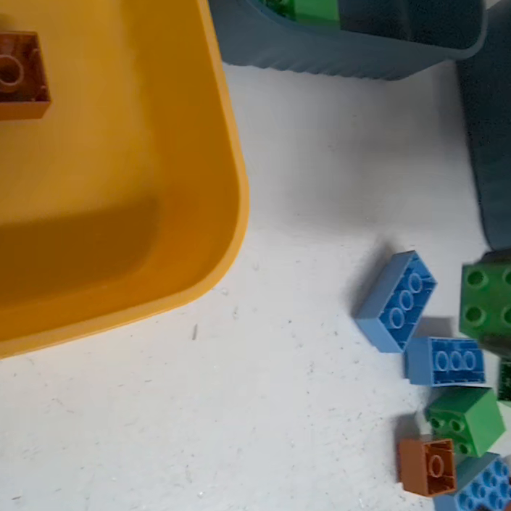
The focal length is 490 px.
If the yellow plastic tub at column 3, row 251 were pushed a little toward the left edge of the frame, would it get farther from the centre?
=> yes
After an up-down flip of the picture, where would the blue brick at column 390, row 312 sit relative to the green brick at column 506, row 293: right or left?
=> left
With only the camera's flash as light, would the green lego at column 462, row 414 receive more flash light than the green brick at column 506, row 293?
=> no
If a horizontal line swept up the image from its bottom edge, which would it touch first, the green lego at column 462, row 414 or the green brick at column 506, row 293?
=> the green lego
